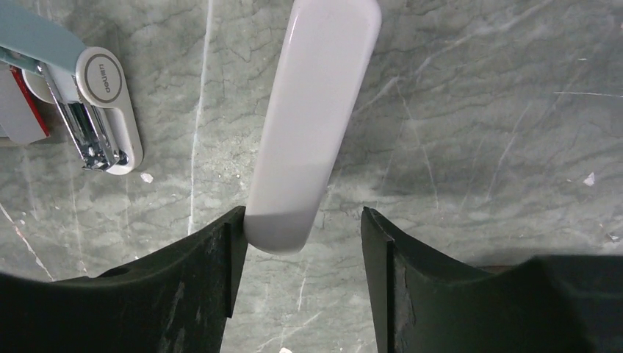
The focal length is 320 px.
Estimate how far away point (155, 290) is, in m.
0.06
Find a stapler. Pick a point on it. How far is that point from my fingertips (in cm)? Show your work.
Where the fingertips would meet: at (304, 215), depth ≈ 14.9 cm
Stapler: at (74, 79), depth ≈ 13.3 cm
Ahead = object depth - fingertip depth = 13.3 - 14.9 = -1.6 cm
Right of the fingertips ≈ -9.6 cm
Down from the fingertips ≈ -5.9 cm
Straight-line distance = sqrt(ahead^2 + right^2 + down^2) = sqrt((-1.6)^2 + (-9.6)^2 + (-5.9)^2) = 11.4 cm
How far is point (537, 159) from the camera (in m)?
0.14
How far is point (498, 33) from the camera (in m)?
0.12
